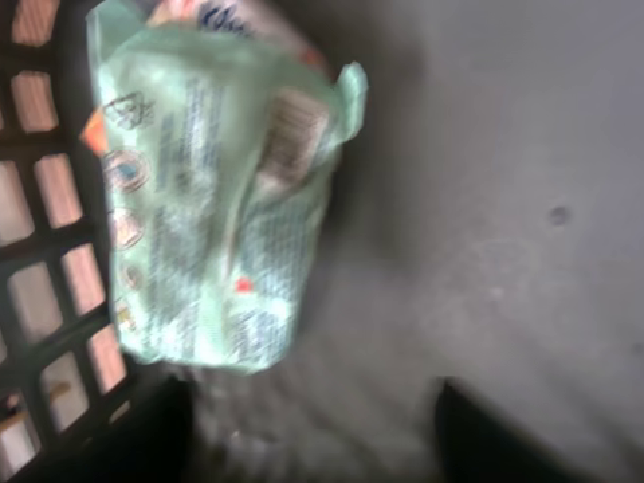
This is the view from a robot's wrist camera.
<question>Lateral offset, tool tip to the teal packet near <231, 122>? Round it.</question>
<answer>left: 2 cm</answer>
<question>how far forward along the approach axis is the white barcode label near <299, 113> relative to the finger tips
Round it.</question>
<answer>5 cm</answer>
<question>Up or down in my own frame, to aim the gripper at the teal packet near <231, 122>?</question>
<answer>up</answer>
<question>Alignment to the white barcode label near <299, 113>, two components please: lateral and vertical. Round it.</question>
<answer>left: 0 cm and up: 5 cm</answer>
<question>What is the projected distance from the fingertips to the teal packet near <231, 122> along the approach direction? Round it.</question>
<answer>5 cm</answer>
